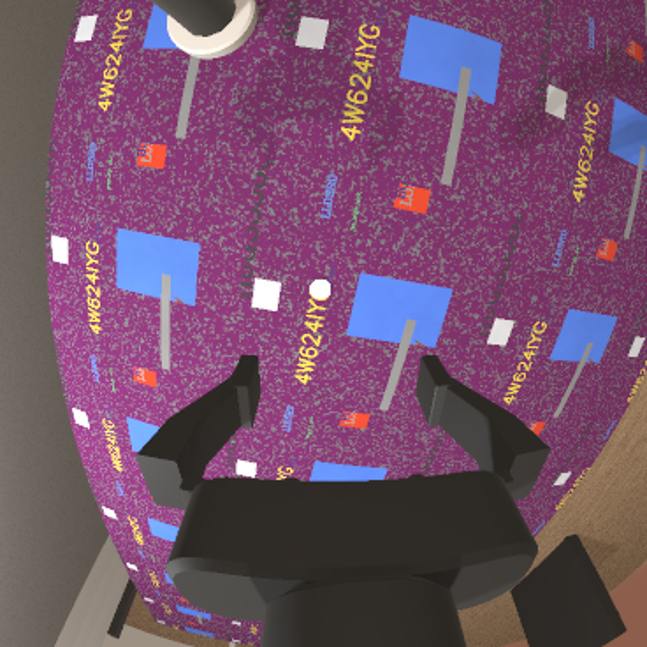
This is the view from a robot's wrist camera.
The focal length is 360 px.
- What's the as-the-crow-flies distance from the spot at pixel (130,472) to the coin located at (320,289), in inches?
- 17.5 in
- Which is farther out, the spot at pixel (104,254) or the spot at pixel (190,127)?
- the spot at pixel (104,254)
- Between the spot at pixel (6,99) and the spot at pixel (190,127), what's the distance, in inches?
- 21.0 in
- The coin located at (320,289) is how far from the camera, in inches?
- 14.1 in
